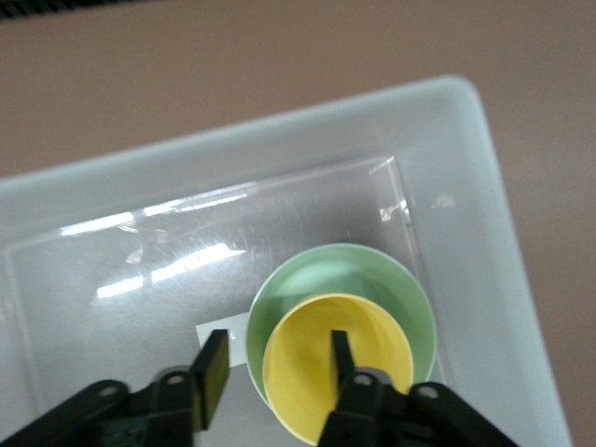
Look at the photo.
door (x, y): Not found.
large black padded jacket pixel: Not found.
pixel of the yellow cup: <305, 363>
